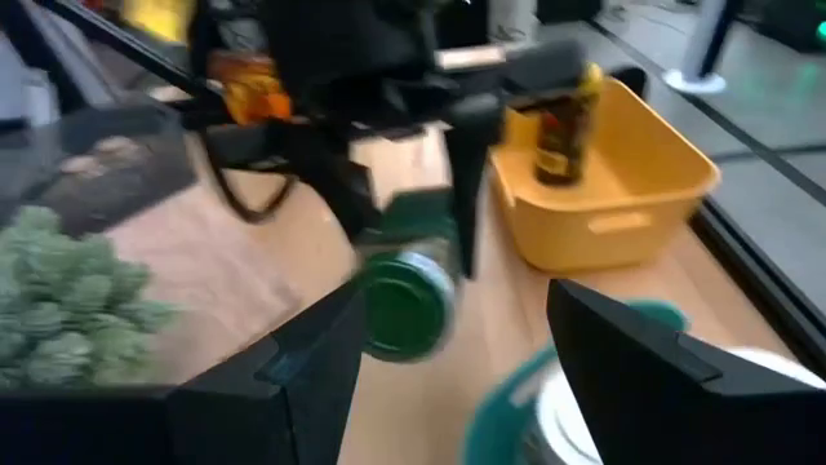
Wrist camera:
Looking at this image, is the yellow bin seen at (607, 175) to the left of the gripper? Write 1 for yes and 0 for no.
0

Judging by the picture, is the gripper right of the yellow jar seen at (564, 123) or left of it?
left

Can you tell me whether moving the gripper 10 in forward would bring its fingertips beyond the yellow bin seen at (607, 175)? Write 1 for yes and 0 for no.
0

